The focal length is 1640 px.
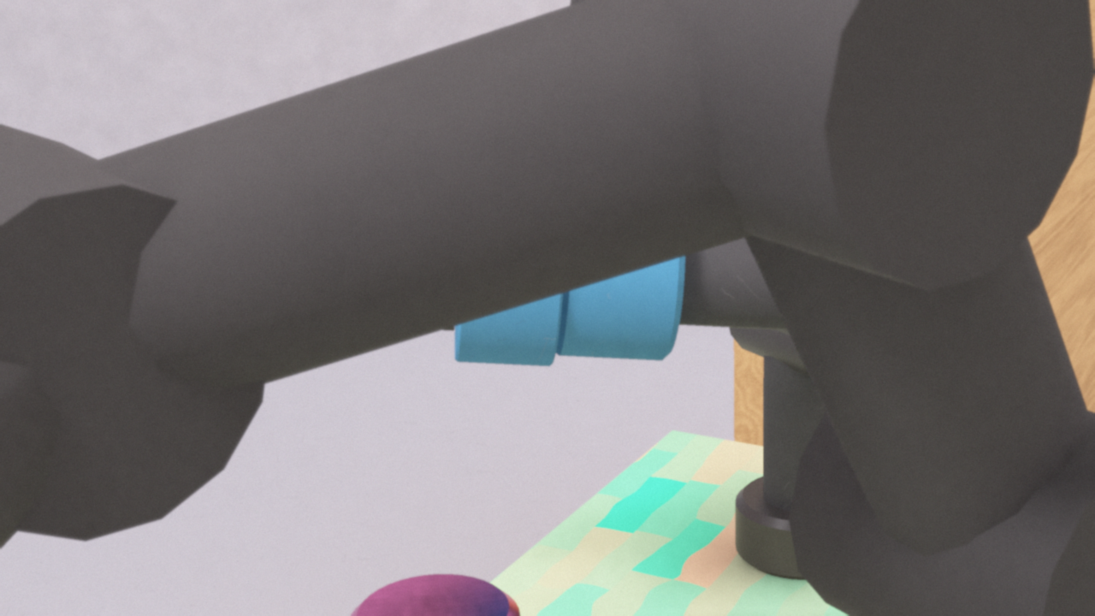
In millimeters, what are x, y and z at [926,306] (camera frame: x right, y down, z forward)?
(95, 0, 412)

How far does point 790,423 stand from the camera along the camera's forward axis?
87.1 cm

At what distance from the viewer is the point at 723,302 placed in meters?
0.696

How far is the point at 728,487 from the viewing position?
1000 mm

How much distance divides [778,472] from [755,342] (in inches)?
2.89

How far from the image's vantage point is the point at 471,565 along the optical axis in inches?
94.43

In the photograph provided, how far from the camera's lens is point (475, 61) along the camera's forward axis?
39.9 centimetres

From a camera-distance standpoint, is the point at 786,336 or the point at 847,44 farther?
the point at 786,336

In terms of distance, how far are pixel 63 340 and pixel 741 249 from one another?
1.199 feet

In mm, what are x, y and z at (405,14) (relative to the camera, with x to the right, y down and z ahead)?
(-291, -601, 3367)

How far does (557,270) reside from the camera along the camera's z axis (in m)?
0.403

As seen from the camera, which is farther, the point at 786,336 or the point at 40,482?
the point at 786,336

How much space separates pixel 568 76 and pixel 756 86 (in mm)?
47

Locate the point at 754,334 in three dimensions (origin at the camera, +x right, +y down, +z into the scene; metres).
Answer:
(0.110, 0.014, 0.866)

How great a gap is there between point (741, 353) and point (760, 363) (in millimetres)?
22

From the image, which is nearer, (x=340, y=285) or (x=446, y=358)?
(x=340, y=285)

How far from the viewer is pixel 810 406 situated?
865mm

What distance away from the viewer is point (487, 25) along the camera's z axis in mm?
3364

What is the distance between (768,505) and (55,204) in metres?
0.579

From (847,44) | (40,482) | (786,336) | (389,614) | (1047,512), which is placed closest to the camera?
(847,44)

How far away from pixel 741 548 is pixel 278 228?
0.558 m

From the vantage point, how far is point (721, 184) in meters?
0.389

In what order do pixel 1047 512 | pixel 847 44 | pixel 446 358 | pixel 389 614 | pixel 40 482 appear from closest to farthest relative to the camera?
pixel 847 44 < pixel 40 482 < pixel 1047 512 < pixel 389 614 < pixel 446 358
